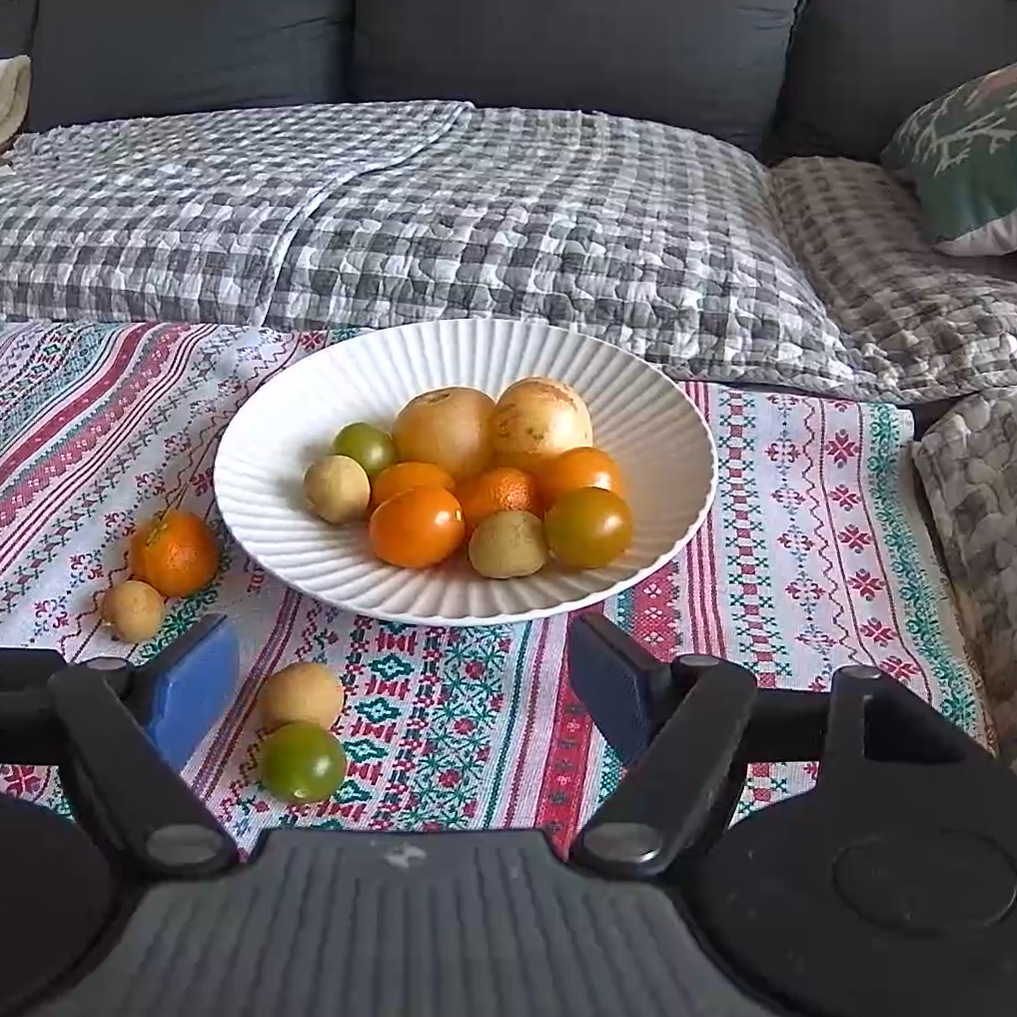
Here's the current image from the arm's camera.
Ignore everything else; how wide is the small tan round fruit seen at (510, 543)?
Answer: 2.9 centimetres
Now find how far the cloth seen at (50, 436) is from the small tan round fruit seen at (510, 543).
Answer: 28.4 centimetres
